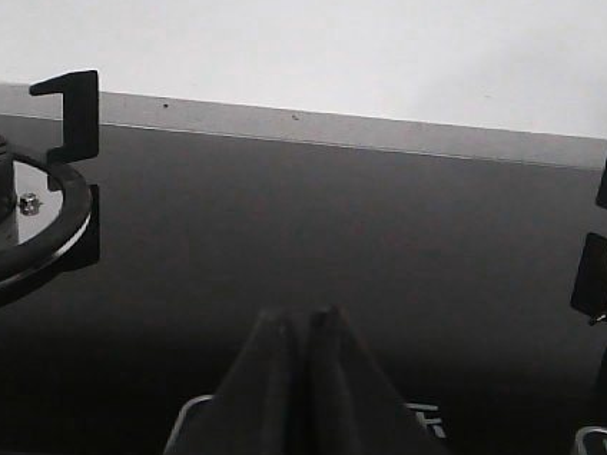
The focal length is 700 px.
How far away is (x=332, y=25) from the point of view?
0.544 meters

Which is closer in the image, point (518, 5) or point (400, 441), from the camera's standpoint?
point (400, 441)

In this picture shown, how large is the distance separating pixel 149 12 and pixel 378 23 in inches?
7.09

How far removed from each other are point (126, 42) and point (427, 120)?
0.829ft

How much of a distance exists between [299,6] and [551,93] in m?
0.216

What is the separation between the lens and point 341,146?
504 mm

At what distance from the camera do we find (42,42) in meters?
0.554

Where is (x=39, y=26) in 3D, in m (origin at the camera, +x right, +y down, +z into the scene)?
(-0.208, -0.158, 0.547)

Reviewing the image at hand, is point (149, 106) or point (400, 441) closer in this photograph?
point (400, 441)

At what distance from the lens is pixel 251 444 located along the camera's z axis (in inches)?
3.03

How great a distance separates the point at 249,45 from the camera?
1.811 feet

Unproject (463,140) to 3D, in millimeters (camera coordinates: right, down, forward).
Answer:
(125, -68, 550)

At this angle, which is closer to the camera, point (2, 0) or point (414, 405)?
point (414, 405)

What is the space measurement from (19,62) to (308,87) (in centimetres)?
23.4

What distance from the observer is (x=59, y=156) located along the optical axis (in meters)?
0.391

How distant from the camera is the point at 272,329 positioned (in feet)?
0.342

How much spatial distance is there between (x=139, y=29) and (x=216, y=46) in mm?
62

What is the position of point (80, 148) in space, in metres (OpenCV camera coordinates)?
(-0.126, -0.045, 0.397)

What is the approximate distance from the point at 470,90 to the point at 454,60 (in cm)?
2.9

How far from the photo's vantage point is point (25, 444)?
22.8 cm

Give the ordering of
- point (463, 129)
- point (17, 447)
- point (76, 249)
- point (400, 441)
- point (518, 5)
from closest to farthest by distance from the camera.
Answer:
point (400, 441)
point (17, 447)
point (76, 249)
point (518, 5)
point (463, 129)

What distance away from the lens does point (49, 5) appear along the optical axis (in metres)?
0.539

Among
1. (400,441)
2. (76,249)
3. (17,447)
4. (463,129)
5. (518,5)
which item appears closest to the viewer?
(400,441)
